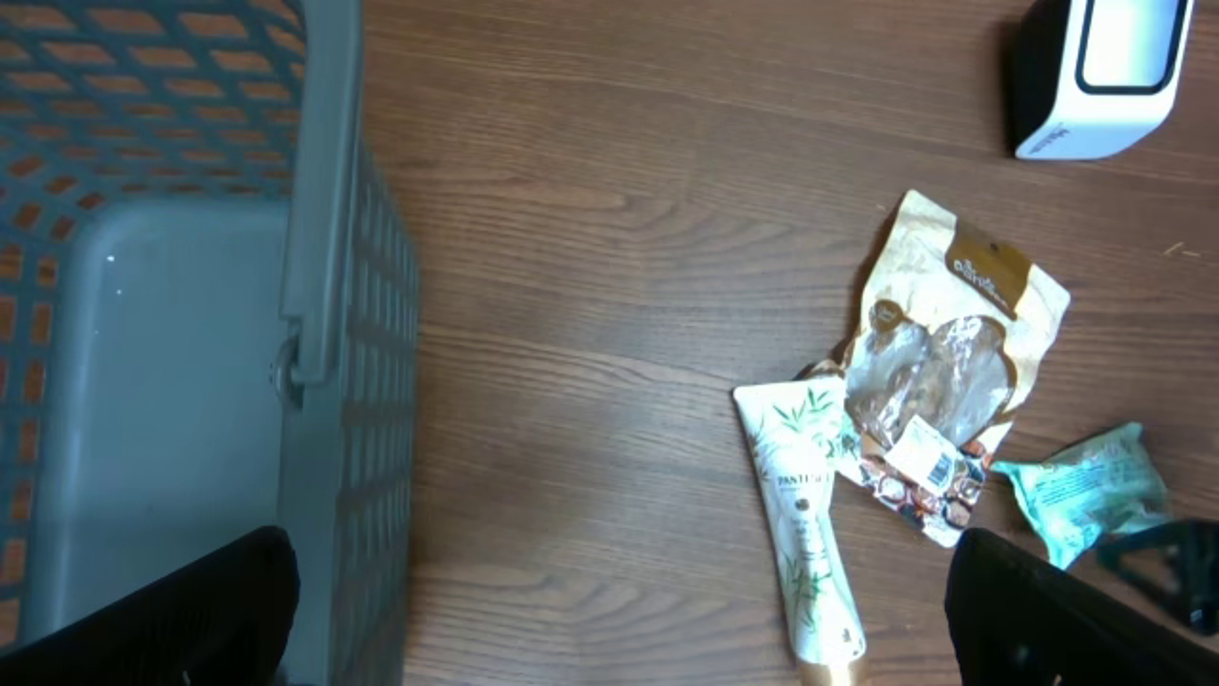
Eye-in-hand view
Cropping away the half of the image without the part of the basket seen at <210, 275>, which half would be kept, left or right?
=> Left.
Measured horizontally, which side edge of the photo is a shorter distance from the white barcode label seen at <924, 456>: left or right?
=> Right.
Suppose the tube seen at <797, 425> moved straight down the image without any sideways drift. Would it end up in the right half of the frame?
=> Yes.
If the green packet seen at <1090, 494> were slid straight up to the top edge of the photo, would it still be in the left half?
=> No.
Which would be the incorrect pick if the instruction was 'take the one on the right in this view', the tube seen at <797, 425> or the green packet seen at <1090, 494>?
=> The tube.
